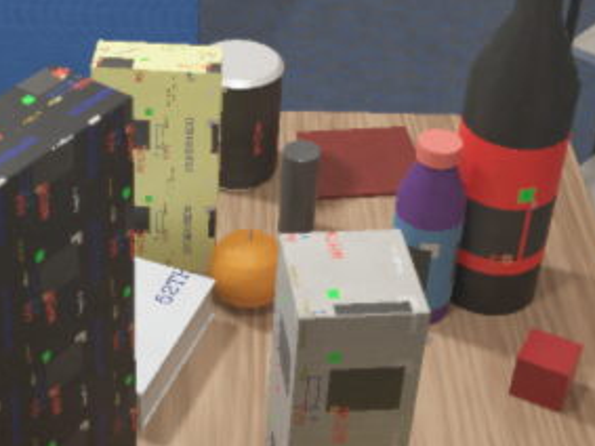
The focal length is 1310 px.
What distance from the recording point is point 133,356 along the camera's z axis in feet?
2.625

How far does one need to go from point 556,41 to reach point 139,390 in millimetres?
362

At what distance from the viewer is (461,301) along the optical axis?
1018 mm

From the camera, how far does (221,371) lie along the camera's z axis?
94.7cm

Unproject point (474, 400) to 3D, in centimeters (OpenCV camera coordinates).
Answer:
(12.2, 12.4, 94.3)

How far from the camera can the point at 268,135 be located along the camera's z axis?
3.607 ft

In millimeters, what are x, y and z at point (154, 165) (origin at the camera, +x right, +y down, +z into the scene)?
(-106, -43, 972)

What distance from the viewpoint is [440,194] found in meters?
0.936

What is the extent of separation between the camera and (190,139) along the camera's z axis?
0.959 m

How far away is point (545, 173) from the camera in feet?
3.101

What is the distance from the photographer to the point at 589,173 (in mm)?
2233
